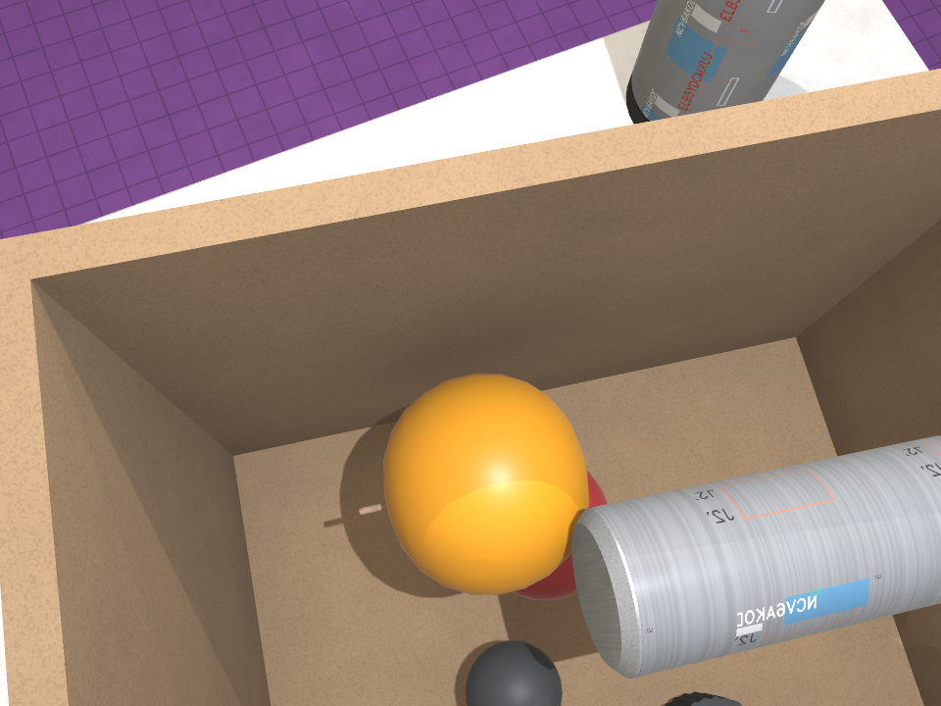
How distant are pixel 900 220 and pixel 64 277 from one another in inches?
10.31

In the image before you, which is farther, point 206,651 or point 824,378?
point 824,378

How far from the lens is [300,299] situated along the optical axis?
25.3cm

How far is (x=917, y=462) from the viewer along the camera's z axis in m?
0.29

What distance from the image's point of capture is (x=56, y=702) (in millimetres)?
179

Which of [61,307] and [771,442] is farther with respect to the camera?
[771,442]

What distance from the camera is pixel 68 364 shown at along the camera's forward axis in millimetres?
219

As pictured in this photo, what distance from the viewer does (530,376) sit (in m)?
0.40

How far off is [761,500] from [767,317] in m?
0.14

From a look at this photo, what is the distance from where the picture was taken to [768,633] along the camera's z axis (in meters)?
0.27

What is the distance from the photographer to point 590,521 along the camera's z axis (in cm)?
27.8

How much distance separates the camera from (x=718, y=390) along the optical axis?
43.1 centimetres

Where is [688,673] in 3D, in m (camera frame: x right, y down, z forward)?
(0.096, 0.140, 0.392)

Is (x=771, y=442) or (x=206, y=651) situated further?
(x=771, y=442)

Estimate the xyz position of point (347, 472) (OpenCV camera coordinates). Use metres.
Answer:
(-0.057, 0.055, 0.412)

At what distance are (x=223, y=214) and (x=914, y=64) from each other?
0.43 m

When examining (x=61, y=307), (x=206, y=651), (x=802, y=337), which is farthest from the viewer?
(x=802, y=337)

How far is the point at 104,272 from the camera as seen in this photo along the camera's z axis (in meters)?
0.21

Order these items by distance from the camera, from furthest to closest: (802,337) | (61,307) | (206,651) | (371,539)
1. (802,337)
2. (371,539)
3. (206,651)
4. (61,307)

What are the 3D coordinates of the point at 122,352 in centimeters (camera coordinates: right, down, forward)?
(-10.2, 0.0, 26.1)

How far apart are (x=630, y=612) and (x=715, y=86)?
260mm

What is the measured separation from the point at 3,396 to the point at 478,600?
0.815ft

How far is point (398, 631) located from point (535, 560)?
126 mm
